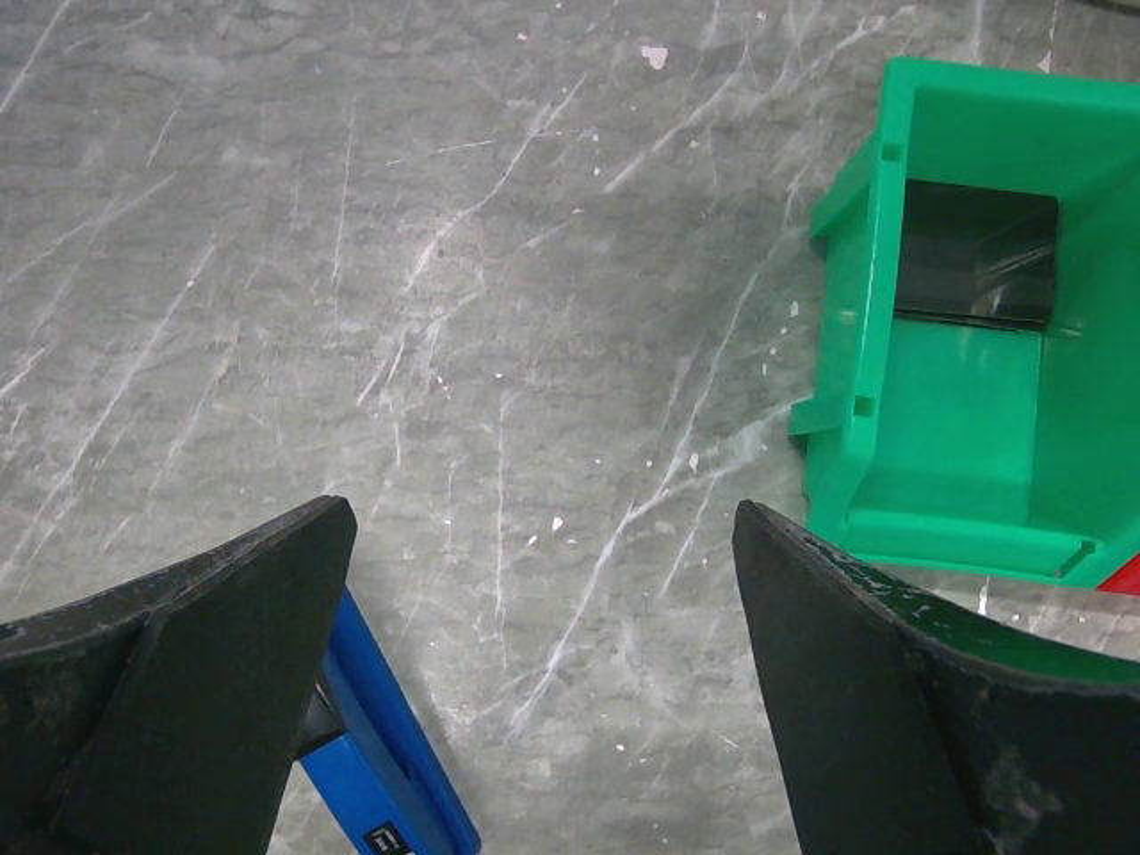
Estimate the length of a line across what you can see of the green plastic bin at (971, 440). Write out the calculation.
Real size ≈ 18.4 cm
Edges: (956, 569), (1009, 72)
Size in pixels = √((1009 − 956)² + (569 − 72)²) = 500 px
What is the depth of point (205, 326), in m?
0.323
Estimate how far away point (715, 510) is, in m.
0.312
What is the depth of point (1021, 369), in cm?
31.1
